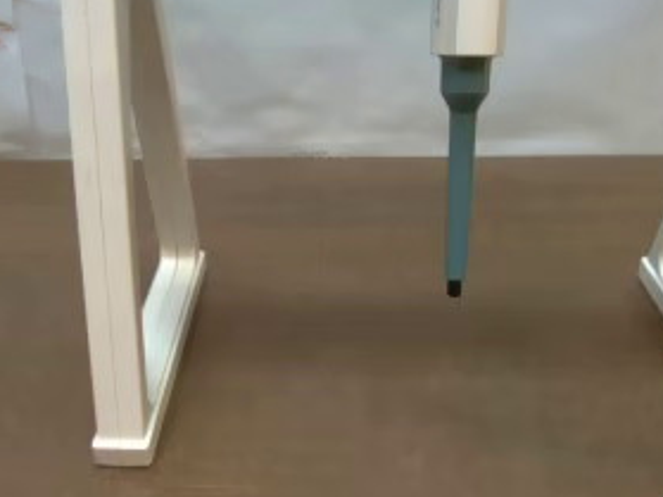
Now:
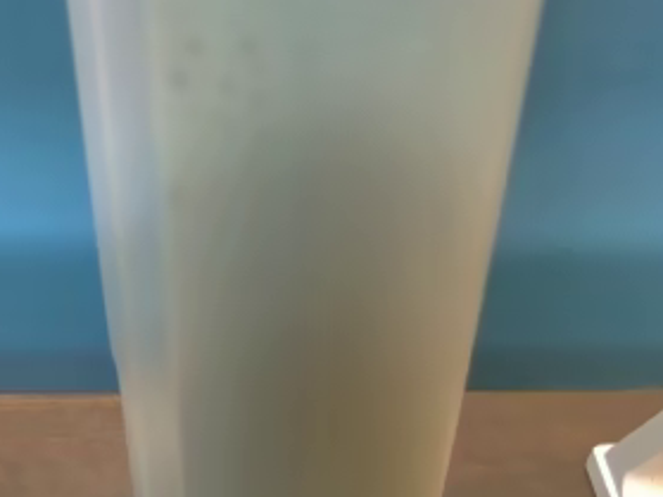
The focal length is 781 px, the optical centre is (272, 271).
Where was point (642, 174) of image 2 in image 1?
out of view
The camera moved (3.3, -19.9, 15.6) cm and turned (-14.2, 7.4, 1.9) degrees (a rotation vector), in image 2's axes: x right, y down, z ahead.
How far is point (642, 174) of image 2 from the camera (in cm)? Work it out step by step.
Match in image 1: out of view, so can't triangulate
Estimated depth: about 6.9 cm
